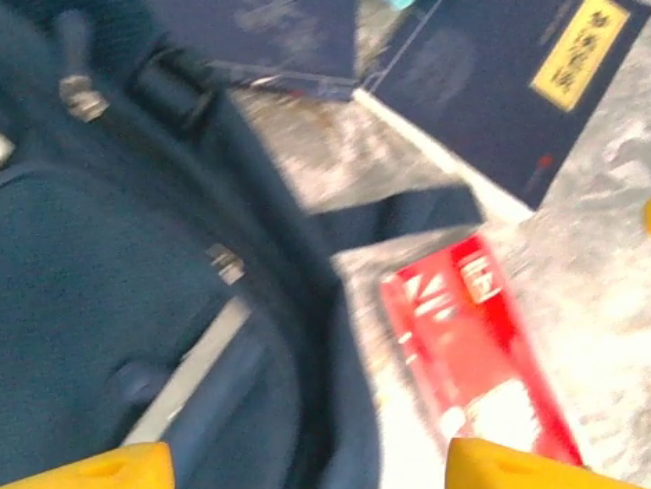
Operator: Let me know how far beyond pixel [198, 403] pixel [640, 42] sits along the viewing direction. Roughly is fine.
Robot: 20 centimetres
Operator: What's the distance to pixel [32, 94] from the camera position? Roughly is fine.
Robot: 22 centimetres
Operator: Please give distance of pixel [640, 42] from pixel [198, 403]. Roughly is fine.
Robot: 39 centimetres
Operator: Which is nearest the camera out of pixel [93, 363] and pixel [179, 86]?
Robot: pixel [93, 363]
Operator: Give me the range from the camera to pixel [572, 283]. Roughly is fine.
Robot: 34 centimetres
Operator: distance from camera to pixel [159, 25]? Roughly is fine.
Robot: 25 centimetres
